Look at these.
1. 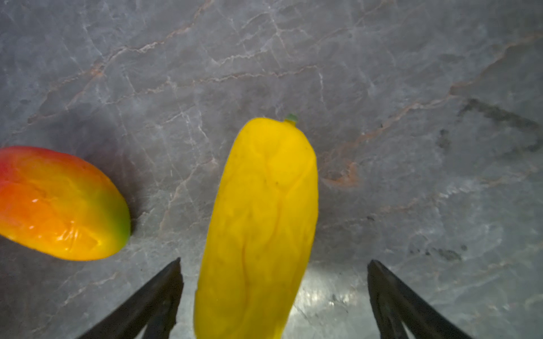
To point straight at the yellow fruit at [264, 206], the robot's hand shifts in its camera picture up.
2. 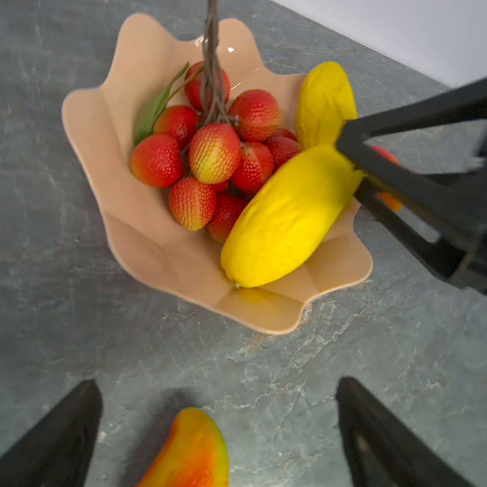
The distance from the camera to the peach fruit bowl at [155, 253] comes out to 18.4cm.
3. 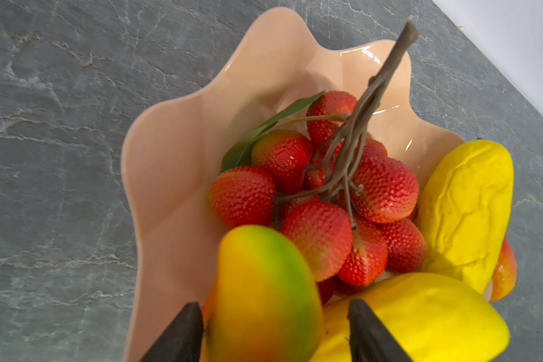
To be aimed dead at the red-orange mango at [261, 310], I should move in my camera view up.
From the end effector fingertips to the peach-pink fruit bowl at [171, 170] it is 7.6cm.
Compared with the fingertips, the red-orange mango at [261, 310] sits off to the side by 0.2cm left.
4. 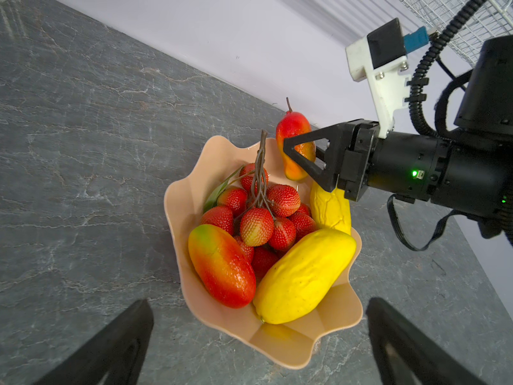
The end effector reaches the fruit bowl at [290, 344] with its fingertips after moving 3.5cm right, 12.2cm down and 5.8cm forward.
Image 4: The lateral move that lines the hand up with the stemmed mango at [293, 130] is 5.1cm right.
